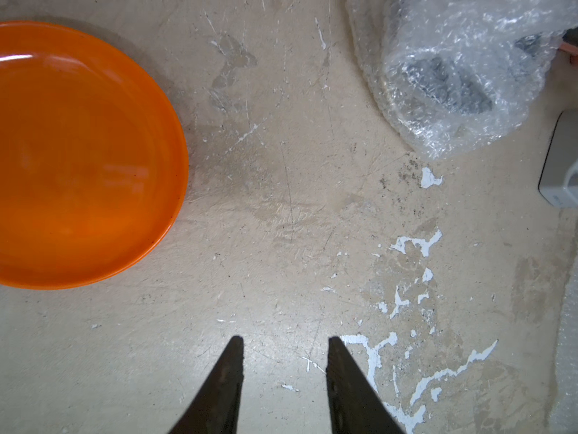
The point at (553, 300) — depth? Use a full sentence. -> Along the camera's viewing axis, the point at (553, 300) is 13.5 inches out.
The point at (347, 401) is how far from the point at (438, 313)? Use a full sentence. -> Taking depth into account, the point at (438, 313) and the point at (347, 401) are 10.1 inches apart.
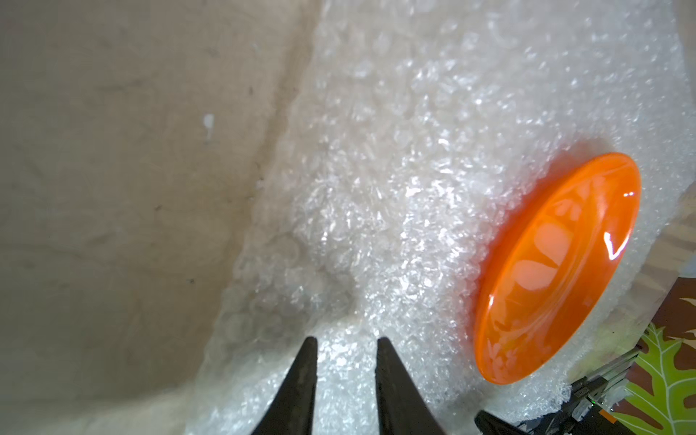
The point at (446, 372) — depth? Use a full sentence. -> Along the camera's viewing axis, the point at (446, 372) is 6.5 inches out.
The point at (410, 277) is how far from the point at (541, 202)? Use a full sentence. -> Taking depth into account, the point at (541, 202) and the point at (410, 277) are 3.4 inches apart.
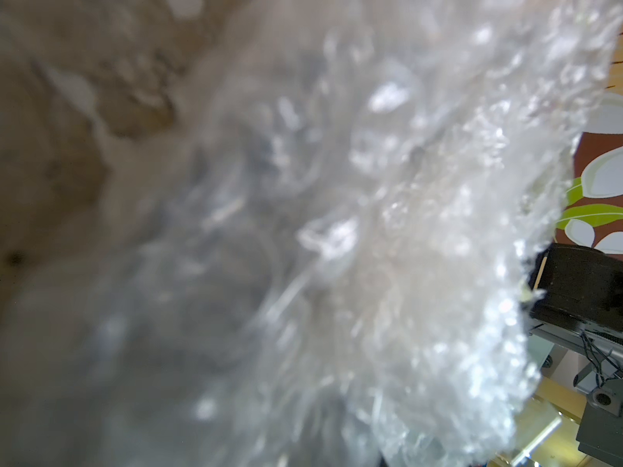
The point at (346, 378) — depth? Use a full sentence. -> Along the camera's viewing axis, the point at (346, 378) is 2.4 inches out.
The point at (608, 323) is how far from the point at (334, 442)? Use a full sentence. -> Taking depth into account, the point at (334, 442) and the point at (608, 323) are 14.2 inches apart.
